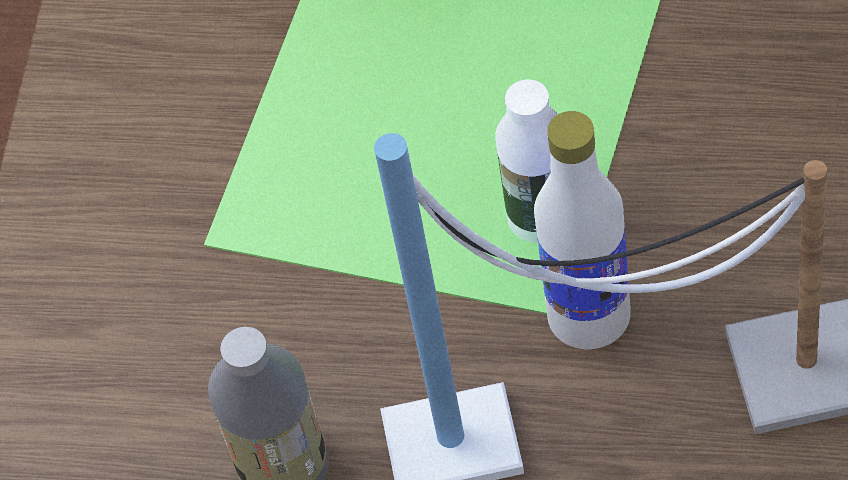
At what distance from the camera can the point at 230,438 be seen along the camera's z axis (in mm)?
1667

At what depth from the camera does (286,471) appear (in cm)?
169.5

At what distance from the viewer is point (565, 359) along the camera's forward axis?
177.5 cm

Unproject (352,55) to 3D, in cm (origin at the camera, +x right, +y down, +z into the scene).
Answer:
(-5.6, -14.4, 193.8)

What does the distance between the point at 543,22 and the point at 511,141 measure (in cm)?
22.5

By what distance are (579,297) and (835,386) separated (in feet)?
0.618

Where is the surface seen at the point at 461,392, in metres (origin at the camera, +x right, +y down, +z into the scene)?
(0.026, 0.107, 1.753)

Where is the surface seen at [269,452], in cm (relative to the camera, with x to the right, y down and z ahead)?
(-10.4, 14.2, 166.8)

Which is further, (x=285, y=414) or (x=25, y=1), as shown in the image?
(x=25, y=1)

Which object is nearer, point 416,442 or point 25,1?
point 416,442

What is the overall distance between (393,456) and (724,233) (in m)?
0.299

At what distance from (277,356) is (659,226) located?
339 millimetres

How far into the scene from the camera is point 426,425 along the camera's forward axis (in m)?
1.741

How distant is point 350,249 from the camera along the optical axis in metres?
1.842

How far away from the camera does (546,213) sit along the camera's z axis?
1657 mm

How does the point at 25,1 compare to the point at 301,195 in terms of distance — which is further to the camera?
the point at 25,1

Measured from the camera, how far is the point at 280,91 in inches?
75.84

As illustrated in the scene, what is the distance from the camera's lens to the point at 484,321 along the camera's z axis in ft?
5.902

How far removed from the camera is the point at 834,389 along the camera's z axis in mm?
1722

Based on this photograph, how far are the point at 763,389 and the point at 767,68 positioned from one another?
0.940 ft

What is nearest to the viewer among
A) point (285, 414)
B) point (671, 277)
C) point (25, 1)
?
point (285, 414)

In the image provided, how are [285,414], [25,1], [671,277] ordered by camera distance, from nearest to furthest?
[285,414] < [671,277] < [25,1]

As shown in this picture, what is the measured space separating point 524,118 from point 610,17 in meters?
0.248
